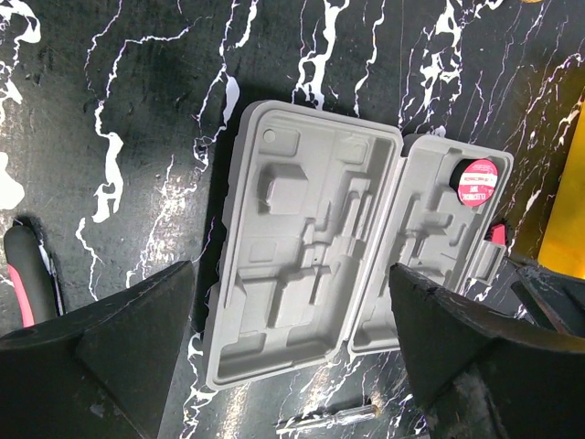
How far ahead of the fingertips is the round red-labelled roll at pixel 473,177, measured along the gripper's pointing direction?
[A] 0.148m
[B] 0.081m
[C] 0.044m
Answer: A
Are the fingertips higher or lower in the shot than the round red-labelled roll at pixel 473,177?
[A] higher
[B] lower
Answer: B
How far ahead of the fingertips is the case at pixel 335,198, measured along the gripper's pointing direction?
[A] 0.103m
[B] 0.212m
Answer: A
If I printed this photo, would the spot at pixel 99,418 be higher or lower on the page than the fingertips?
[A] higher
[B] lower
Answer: B
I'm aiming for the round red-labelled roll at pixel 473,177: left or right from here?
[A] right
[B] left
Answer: A
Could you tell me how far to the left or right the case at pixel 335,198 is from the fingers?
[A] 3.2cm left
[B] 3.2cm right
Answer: B
